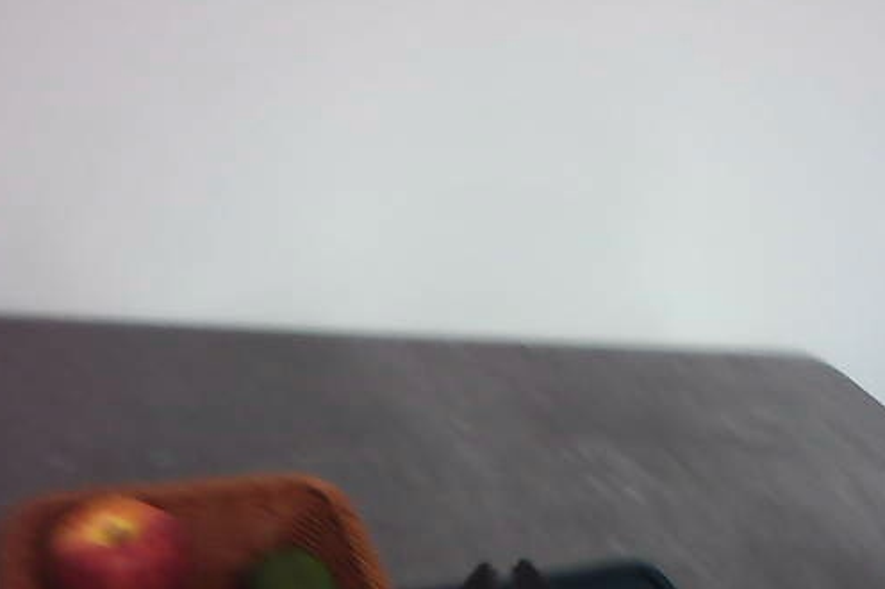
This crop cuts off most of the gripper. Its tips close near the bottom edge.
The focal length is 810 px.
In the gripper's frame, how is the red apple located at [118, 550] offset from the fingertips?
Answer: left 202 mm; down 154 mm; forward 262 mm
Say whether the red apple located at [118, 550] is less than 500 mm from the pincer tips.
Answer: yes
